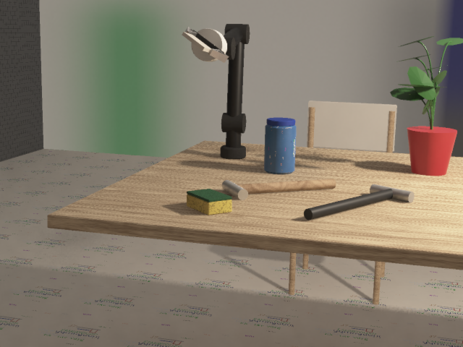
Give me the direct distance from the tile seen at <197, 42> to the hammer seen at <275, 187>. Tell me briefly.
They're about 0.40 meters apart.
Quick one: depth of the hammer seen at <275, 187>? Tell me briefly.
Somewhere near 1.80 meters.
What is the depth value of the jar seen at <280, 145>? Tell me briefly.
2.02 meters.
